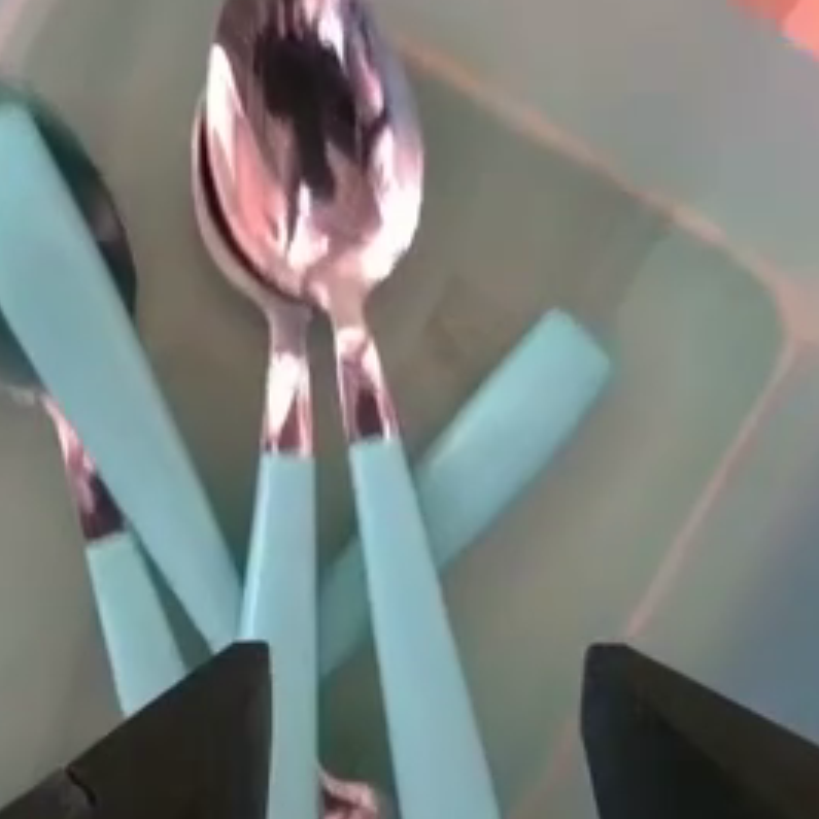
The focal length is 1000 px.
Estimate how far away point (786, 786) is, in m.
0.072
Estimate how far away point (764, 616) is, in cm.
22.4
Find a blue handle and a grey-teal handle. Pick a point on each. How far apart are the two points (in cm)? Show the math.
Blue handle: at (449, 814), depth ≈ 18.1 cm
Grey-teal handle: at (520, 418), depth ≈ 20.0 cm
Offset in the image plane ≈ 7.5 cm
Depth offset = 20.0 - 18.1 = 1.9 cm
Straight-line distance = sqrt(offset in the image plane^2 + depth offset^2) = sqrt(7.5^2 + 1.9^2) = 7.7 cm
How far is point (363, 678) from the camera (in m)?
0.208
